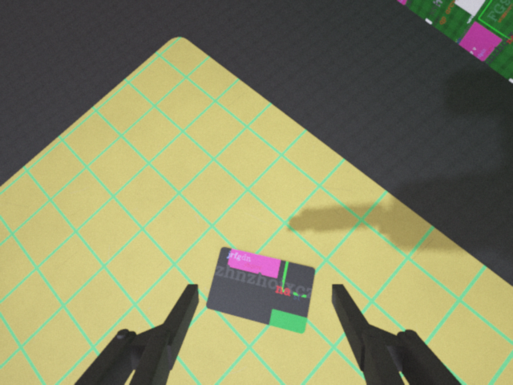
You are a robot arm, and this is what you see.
Report the spot at pixel 62,50's offset above or below the gripper's aim line in the gripper's own frame.
A: down: 19.2 cm B: up: 19.2 cm
B
How far must I translate sideways so my jaws align with the spot at pixel 139,233?
A: right: 11.9 cm B: left: 11.9 cm
B
lateral offset of the spot at pixel 333,139 from the gripper fingers?
A: right: 6.8 cm B: left: 6.8 cm
A
What forward distance along the gripper's axis separates the fingertips from the spot at pixel 333,139?
A: 9.3 cm B: 35.1 cm C: 14.5 cm D: 22.6 cm
C
What's the range from the camera to the spot at pixel 62,50?
A: 36.3 cm B: 24.7 cm C: 16.8 cm D: 11.5 cm
A
